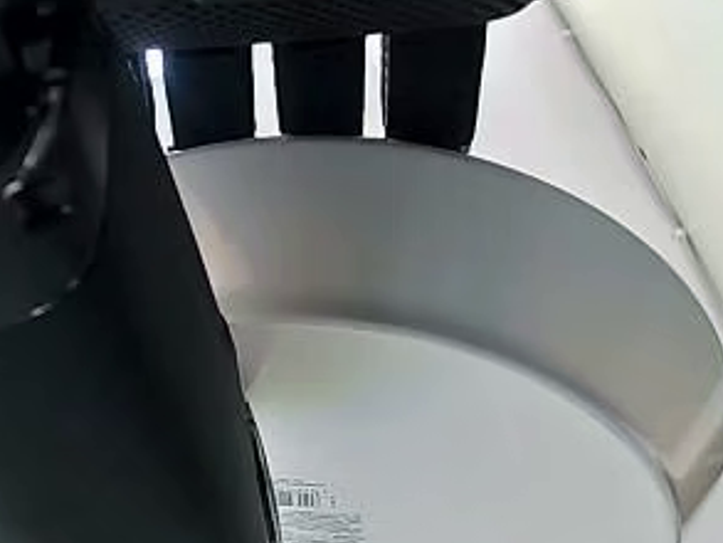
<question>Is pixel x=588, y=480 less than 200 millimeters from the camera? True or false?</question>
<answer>true</answer>
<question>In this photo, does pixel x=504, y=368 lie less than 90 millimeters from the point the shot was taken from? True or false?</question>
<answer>false</answer>
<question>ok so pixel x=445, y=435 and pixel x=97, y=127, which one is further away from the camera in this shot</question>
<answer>pixel x=445, y=435</answer>
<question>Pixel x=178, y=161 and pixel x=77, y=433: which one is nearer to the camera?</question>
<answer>pixel x=77, y=433</answer>
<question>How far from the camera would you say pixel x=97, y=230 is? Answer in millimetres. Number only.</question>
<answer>58</answer>
